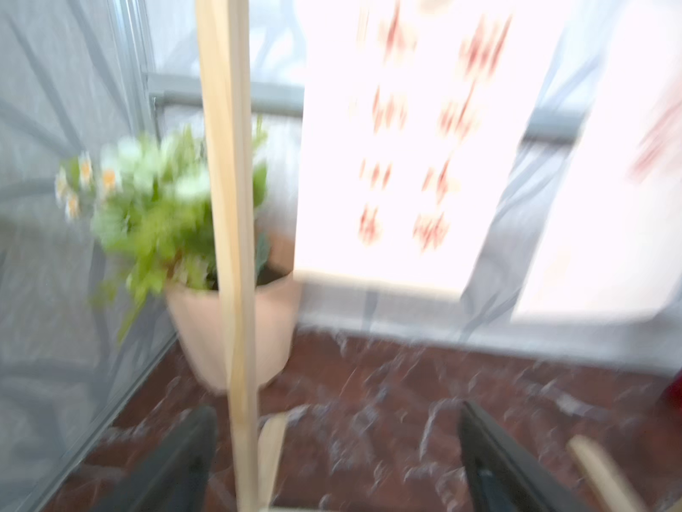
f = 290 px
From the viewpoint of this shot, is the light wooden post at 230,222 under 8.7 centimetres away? no
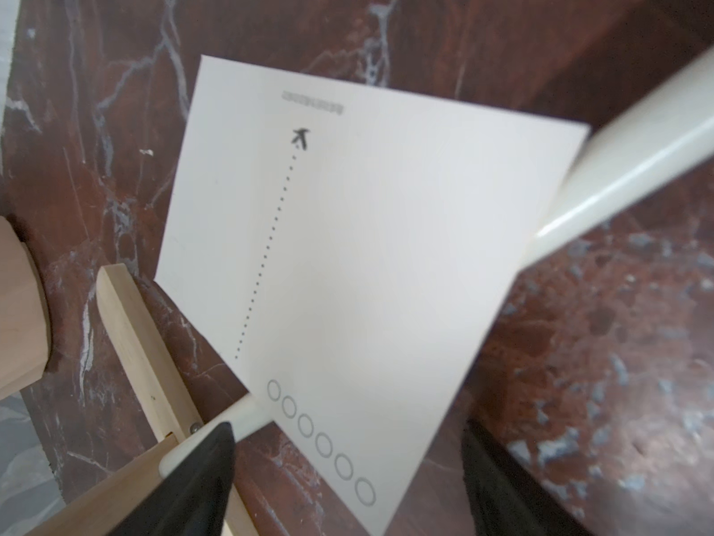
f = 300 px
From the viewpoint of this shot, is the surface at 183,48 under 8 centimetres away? no
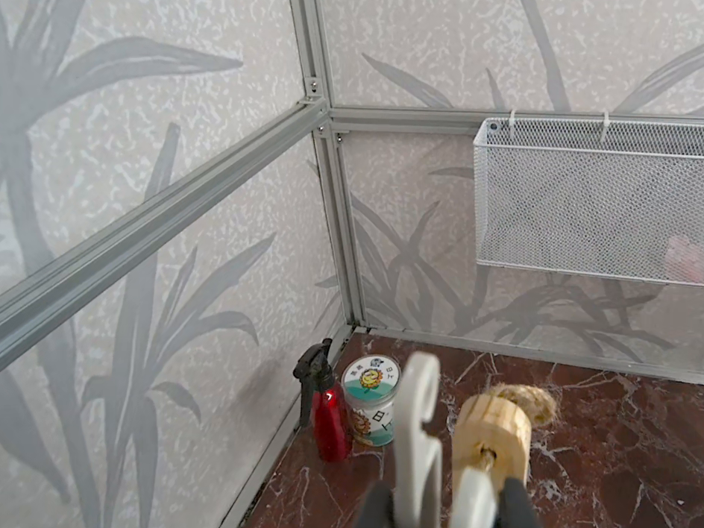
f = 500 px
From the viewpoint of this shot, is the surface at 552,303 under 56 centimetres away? no
